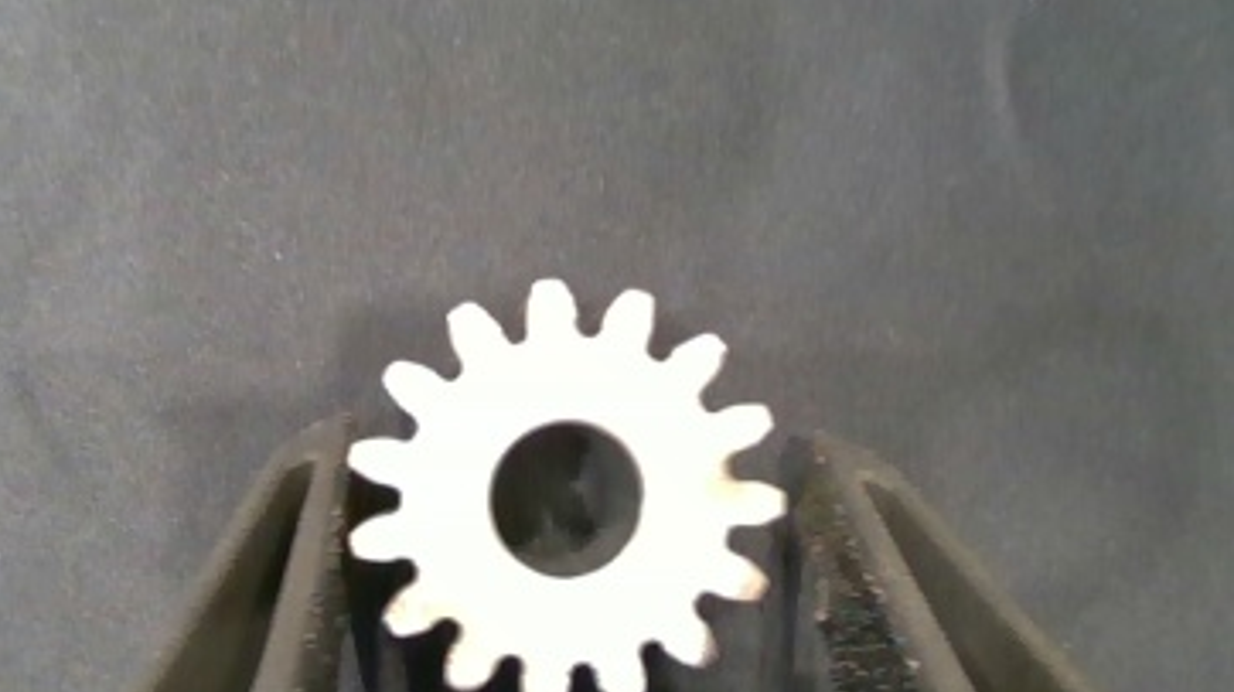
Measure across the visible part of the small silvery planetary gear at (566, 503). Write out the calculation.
Physical span ~ 3.8 cm
Opposite edges: (558, 280), (573, 668)
Apparent span = sqrt((573 - 558)**2 + (668 - 280)**2) = 388 px
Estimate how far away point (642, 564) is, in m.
0.11
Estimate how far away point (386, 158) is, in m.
0.13
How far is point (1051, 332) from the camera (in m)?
0.13
